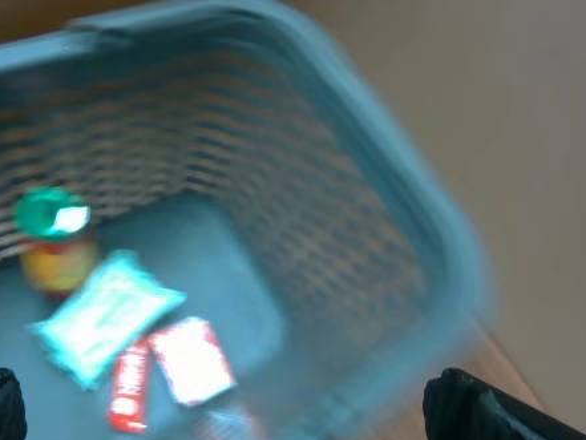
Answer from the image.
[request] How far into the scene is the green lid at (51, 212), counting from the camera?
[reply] 32.2 centimeters
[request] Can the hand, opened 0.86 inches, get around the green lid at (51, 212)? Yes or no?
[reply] No
